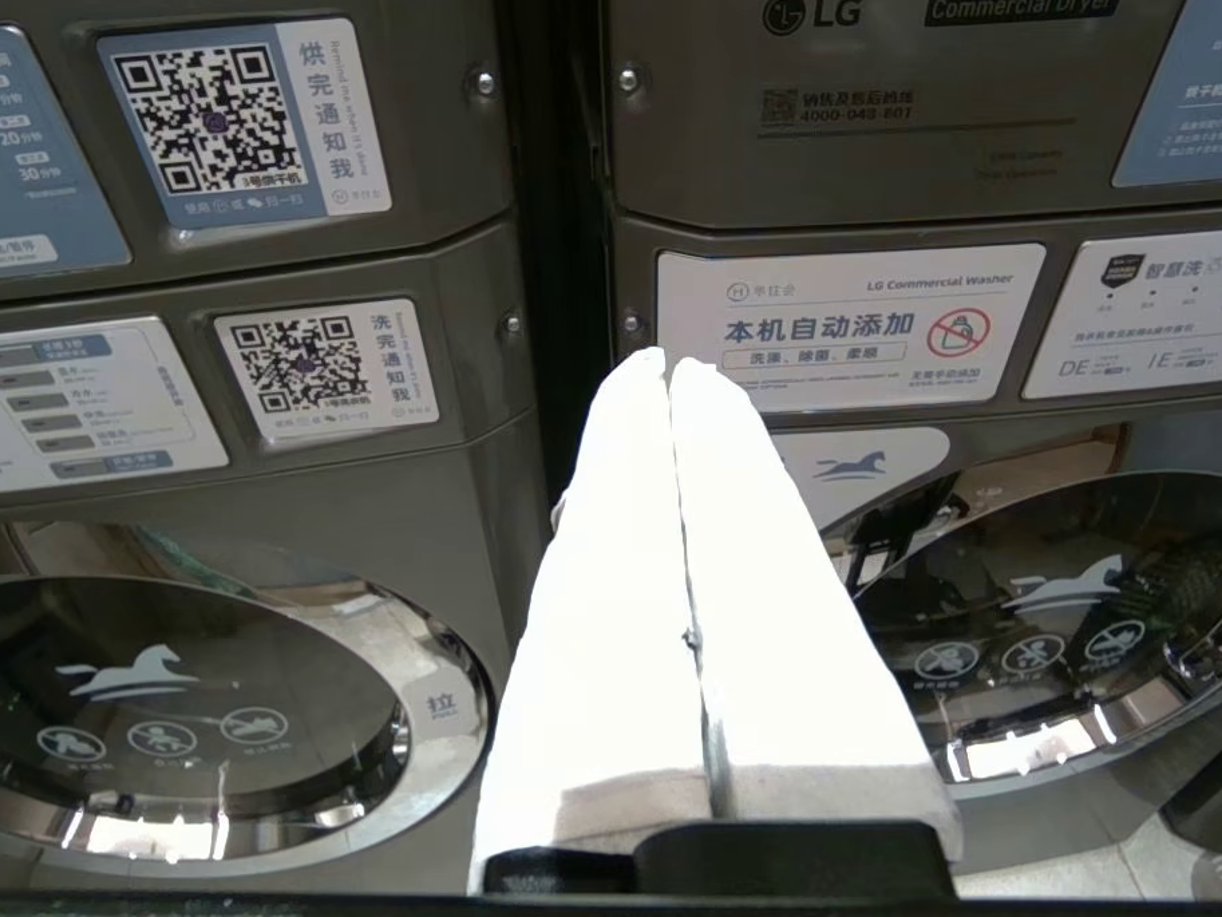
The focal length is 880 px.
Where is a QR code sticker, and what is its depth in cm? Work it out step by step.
Pixel: (208, 98)
Edges: (139, 126), (290, 111)
Size in the image = √((290 − 139)² + (126 − 111)²) = 152 px
Real size ≈ 6.1 cm
Depth = focal length × real size / size in the image = 880 × 6.1 / 152 = 35.3 cm
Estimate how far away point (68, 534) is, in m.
0.532
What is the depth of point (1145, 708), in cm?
81.4
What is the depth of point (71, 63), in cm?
33.2
